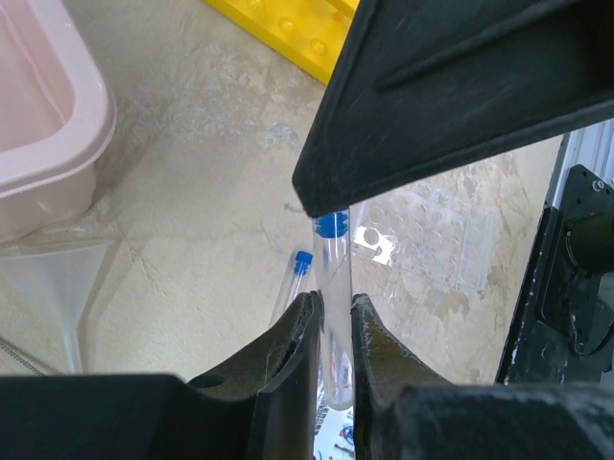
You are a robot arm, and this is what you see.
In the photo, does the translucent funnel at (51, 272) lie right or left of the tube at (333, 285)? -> left
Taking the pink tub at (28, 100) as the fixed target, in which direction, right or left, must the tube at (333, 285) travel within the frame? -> left
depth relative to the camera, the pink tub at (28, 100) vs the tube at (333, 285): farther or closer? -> farther
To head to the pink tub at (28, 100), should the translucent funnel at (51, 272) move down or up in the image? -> up
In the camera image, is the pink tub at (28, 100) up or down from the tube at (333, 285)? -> up
